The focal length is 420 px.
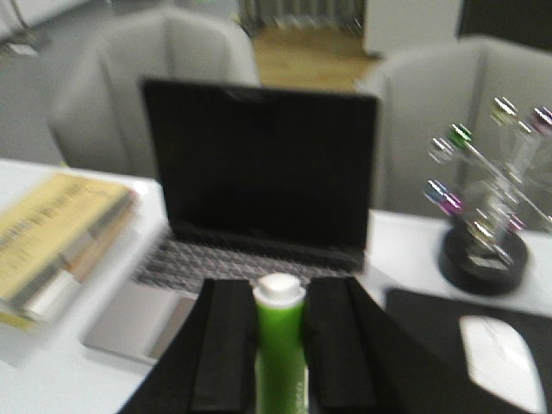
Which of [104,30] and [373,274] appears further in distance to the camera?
[104,30]

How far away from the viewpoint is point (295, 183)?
536mm

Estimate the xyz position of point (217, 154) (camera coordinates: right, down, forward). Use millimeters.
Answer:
(-72, -55, 551)

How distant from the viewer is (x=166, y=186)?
1.977 feet

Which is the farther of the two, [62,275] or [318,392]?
[62,275]

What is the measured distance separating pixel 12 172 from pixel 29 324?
38.7cm

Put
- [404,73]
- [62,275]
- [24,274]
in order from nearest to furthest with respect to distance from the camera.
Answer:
[24,274] < [62,275] < [404,73]

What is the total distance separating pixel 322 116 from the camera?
0.481 m

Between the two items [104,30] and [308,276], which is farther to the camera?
[104,30]

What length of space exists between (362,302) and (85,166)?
974mm

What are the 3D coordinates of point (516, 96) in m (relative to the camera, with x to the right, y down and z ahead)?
(0.383, -0.159, 0.676)

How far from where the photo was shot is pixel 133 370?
45.9cm

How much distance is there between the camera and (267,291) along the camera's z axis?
105 mm

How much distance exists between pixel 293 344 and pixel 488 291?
1.529 ft

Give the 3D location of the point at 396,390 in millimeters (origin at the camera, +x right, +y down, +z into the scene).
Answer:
(20, 31, 69)

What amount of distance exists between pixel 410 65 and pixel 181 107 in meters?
0.398

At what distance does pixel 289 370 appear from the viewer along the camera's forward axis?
110mm

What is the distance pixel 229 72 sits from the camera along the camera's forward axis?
2.849 ft

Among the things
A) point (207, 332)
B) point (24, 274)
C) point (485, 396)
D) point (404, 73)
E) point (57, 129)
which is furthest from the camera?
point (57, 129)

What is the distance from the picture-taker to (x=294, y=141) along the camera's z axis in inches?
19.95

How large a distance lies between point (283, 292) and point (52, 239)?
0.508 metres

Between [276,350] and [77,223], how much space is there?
1.670 feet

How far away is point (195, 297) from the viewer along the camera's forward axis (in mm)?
517
